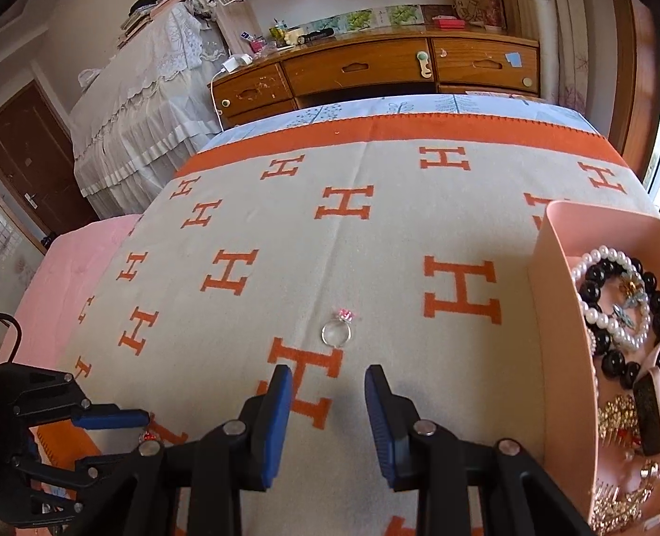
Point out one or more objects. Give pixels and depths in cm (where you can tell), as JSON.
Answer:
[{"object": "pink jewelry tray", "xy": [558, 303], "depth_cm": 10.3}, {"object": "pink-stoned silver ring", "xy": [337, 332]}]

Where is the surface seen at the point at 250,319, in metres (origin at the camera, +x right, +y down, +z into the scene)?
(-0.053, 0.034, 0.186)

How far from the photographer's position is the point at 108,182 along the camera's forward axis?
1345mm

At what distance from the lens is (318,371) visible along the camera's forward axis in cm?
15.0

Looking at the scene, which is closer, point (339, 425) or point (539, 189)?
point (339, 425)

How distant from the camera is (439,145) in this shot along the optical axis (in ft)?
0.855

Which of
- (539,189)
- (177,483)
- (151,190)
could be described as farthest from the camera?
(151,190)

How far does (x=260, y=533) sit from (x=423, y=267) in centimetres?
18.2

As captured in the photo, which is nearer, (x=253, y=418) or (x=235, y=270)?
(x=253, y=418)

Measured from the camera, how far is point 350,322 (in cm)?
16.4

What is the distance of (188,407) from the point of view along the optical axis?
0.155m

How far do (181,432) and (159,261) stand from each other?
0.630 feet

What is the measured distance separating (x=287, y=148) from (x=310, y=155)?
0.169 ft

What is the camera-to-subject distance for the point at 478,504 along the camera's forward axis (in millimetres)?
84

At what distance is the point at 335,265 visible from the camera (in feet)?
0.639

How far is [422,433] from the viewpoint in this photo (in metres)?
0.071

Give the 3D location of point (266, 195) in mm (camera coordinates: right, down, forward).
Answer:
(-64, -74, 281)

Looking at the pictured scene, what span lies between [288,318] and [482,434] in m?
0.131
